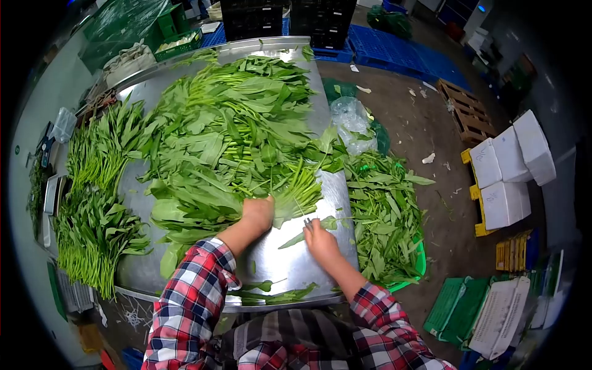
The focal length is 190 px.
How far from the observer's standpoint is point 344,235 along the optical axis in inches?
20.04

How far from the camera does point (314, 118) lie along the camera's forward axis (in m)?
0.611

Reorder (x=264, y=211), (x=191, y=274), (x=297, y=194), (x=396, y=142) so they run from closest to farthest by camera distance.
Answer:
(x=191, y=274) < (x=264, y=211) < (x=297, y=194) < (x=396, y=142)

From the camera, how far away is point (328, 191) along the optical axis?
54.2 cm

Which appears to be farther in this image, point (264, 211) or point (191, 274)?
point (264, 211)

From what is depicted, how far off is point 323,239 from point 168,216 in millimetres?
350

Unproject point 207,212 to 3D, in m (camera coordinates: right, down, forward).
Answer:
(-0.178, 0.052, 0.333)

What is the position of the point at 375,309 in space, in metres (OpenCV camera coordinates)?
(0.147, 0.241, 0.291)

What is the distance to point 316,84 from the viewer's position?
0.663m

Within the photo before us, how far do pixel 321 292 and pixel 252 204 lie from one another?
29.7 cm

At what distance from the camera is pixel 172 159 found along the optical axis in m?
0.502

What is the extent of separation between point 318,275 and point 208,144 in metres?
0.465

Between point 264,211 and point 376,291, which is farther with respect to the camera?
point 264,211

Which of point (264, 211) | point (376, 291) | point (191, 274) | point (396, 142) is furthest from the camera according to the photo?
point (396, 142)

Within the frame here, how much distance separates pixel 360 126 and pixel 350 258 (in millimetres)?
732

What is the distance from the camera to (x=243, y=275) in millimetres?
454

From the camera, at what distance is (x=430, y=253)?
1.248 meters

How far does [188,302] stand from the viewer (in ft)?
0.620

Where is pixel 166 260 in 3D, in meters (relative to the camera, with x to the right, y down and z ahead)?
(-0.244, 0.137, 0.264)

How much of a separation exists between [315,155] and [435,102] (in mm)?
2259

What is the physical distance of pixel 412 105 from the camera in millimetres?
1638

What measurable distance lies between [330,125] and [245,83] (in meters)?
0.308
